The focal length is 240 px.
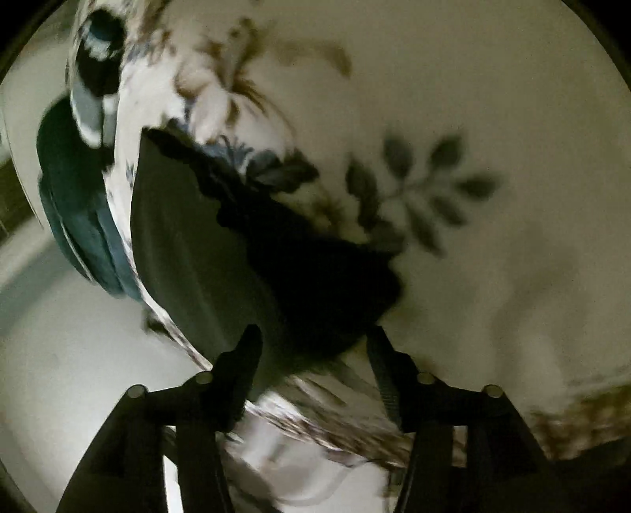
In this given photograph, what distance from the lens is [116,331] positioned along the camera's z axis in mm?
1383

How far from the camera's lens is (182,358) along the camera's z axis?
1.644 m

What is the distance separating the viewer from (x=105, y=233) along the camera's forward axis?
1.755ft

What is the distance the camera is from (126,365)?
1.322 m

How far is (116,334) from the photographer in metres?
1.369

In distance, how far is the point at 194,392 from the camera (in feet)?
0.237

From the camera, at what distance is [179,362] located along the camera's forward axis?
1.612 metres

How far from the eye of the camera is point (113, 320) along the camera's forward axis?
4.580 ft

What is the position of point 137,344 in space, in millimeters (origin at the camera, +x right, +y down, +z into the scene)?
(-1367, 601, 1459)

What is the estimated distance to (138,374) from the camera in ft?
4.437
